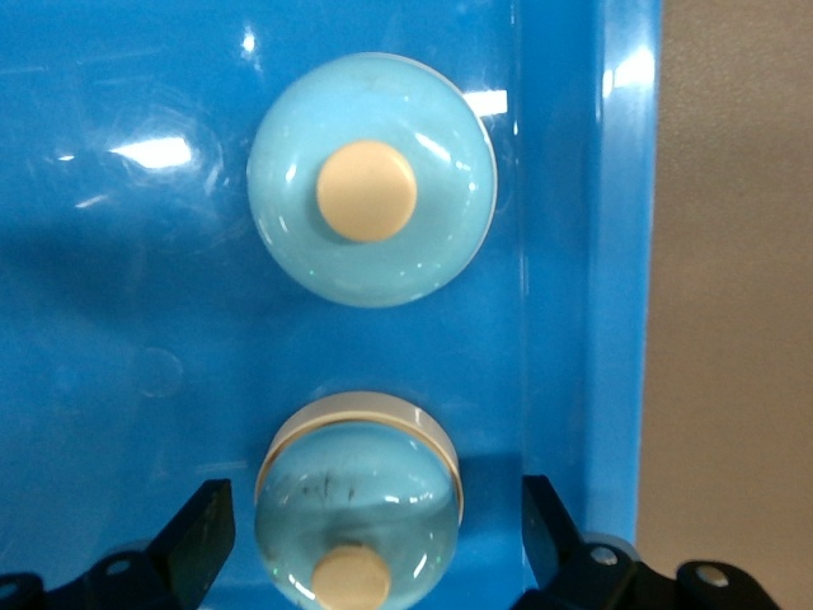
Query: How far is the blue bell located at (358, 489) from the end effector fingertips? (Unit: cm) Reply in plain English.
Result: The gap between the jaw tips and the blue bell located at (358, 489) is about 3.8 cm.
